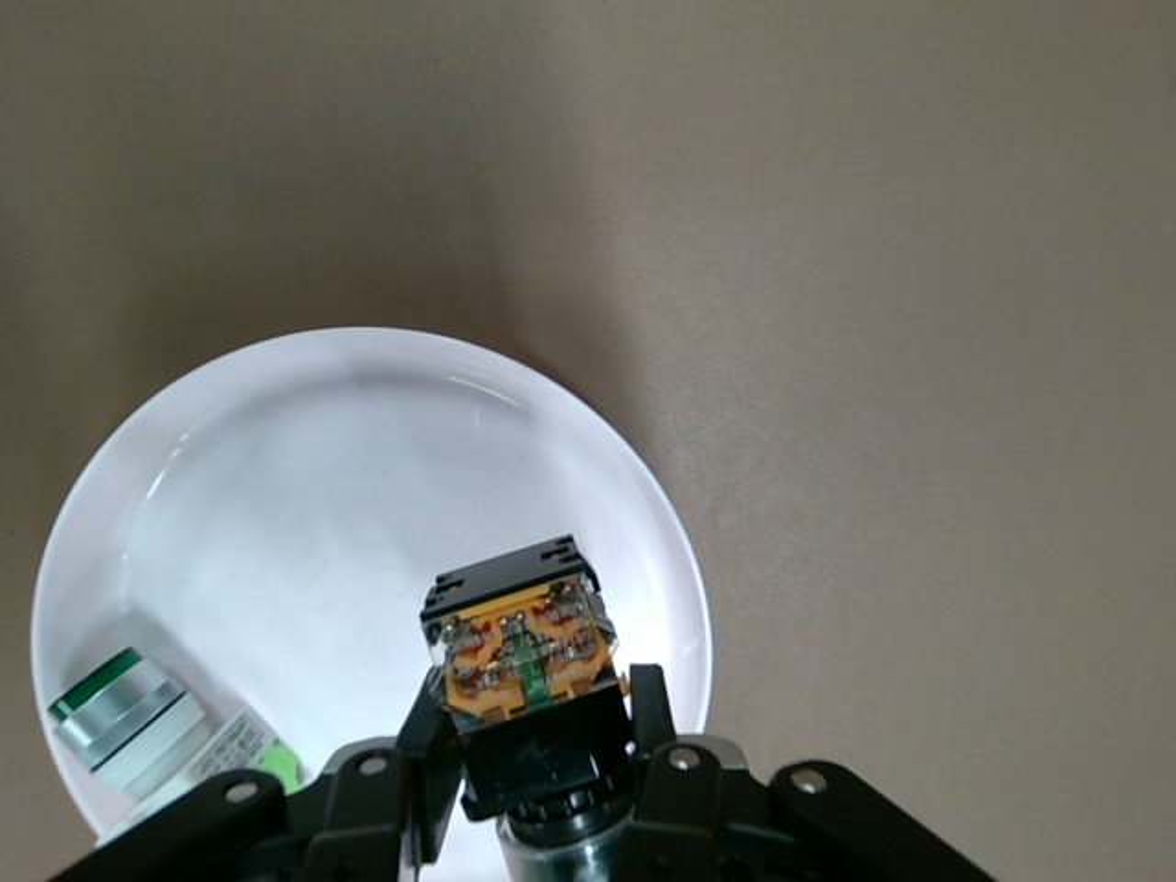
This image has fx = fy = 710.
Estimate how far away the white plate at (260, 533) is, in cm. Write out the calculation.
Actual size ≈ 17.1 cm
Edge pixels: (40, 579), (672, 513)
Size in pixels = √((672 - 40)² + (579 - 513)²) = 635 px
Distance = focal length × actual size / size in pixels = 710 × 17.1 / 635 = 19.1 cm
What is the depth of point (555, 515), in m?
0.205
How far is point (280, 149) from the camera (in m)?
0.195
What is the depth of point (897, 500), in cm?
21.3
